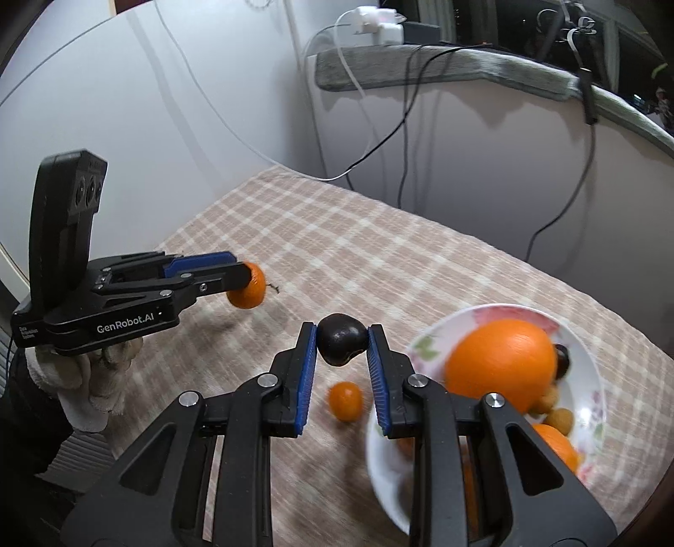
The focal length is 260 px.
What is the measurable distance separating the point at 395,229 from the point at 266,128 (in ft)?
1.07

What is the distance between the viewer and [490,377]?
111 mm

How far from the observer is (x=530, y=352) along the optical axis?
10.6 cm

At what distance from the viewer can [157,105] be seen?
0.26 metres

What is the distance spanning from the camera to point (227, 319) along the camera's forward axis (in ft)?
0.78

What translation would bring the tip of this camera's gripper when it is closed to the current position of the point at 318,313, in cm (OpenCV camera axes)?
(-1.9, 0.6, 10.0)

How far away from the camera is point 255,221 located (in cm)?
34.1

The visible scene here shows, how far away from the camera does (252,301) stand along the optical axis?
186 millimetres

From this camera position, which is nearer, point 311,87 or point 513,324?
point 513,324

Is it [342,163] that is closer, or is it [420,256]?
[420,256]

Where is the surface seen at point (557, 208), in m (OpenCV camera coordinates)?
(0.319, -0.084, 0.270)

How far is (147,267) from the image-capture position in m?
0.16

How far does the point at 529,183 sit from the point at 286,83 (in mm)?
457

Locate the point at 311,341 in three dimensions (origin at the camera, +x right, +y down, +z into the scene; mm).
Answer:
(-11, 32, 105)

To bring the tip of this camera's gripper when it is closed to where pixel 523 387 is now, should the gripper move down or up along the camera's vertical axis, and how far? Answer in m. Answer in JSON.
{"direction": "down", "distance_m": 0.029}

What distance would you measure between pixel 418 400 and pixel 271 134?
1.631ft

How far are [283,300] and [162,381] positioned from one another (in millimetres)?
154

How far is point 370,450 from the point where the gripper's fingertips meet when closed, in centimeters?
7.2

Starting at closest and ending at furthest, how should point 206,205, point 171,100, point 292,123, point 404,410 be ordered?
1. point 404,410
2. point 171,100
3. point 206,205
4. point 292,123

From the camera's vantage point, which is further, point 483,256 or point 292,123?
point 292,123

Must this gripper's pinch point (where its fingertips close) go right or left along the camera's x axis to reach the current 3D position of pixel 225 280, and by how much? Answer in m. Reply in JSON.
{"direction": "left", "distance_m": 0.075}

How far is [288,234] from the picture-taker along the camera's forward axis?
1.009 ft

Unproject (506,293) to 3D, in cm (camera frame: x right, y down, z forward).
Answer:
(15.8, 2.6, 20.7)

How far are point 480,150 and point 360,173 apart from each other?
0.26m

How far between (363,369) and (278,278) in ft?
0.43

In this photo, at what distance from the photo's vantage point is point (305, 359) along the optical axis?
9.2cm

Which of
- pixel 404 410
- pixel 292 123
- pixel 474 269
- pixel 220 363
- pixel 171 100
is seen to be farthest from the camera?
pixel 292 123
